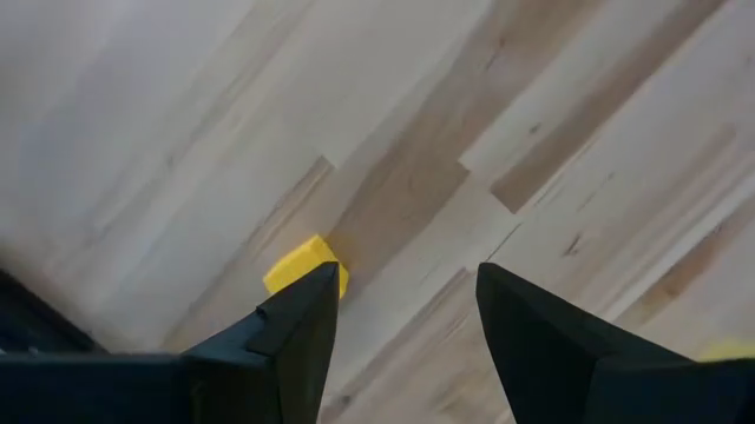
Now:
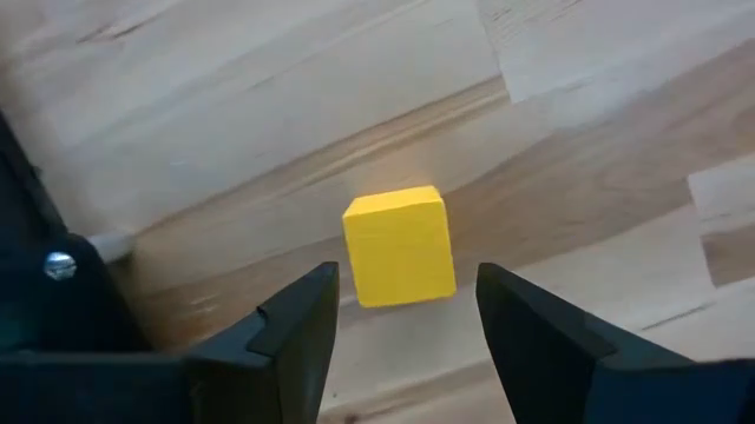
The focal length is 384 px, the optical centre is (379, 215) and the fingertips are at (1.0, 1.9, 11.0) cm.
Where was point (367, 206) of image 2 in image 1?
[282, 265]
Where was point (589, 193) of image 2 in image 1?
[408, 196]
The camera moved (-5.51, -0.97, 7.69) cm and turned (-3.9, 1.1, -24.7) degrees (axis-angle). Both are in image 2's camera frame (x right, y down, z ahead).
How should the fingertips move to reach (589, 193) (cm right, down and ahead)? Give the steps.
Match in image 1: (408, 196)
Lens distortion: small
With the camera's turn undone = (408, 196) rotated by (3.9, -1.1, 24.7) degrees = (412, 183)
Shift in x = 412 - 589 = -177 px
Pixels from centre = 412 - 379 = 33 px
Depth = (focal length * move right - pixels from centre * move ahead) / shift = (384 * (-5.51) - 33 * 7.69) / (-177) = (-2115.84 - 253.77) / (-177) = -2369.61 / (-177) = 13.4 cm
Right of the camera = (x - centre x) * depth / focal length = (589 - 379) * 13.4 / 384 = 7.3 cm
Down from the camera = (y - centre y) * depth / focal length = (193 - 215) * 13.4 / 384 = -0.8 cm
Offset = (right, down, depth) - fingertips = (7.3, -0.8, 13.4) - (1.0, 1.9, 11.0) = (6.3, -2.7, 2.4) cm
Between the fingers? no
